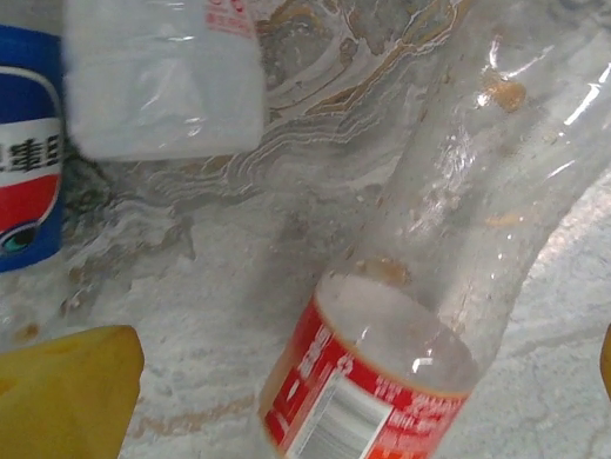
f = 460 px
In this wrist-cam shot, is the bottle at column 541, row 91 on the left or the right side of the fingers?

right

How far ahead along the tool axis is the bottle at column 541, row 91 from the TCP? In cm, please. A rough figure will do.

about 10 centimeters

